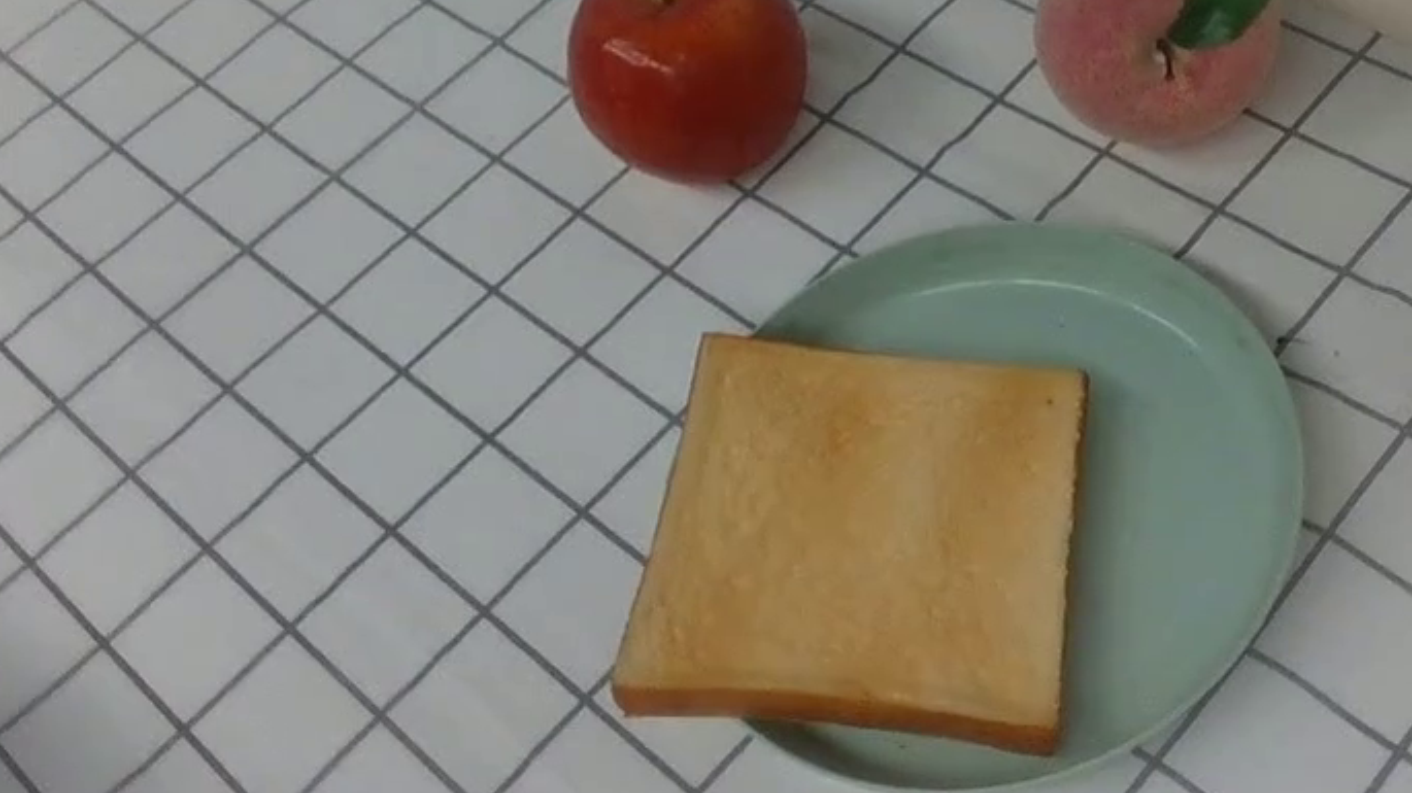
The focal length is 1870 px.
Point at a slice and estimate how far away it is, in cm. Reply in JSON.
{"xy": [854, 585], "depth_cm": 50.9}
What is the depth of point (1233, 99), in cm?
59.6
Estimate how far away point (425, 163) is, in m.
0.723
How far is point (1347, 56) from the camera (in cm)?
65.1
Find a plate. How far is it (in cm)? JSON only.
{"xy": [1019, 291], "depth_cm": 60.8}
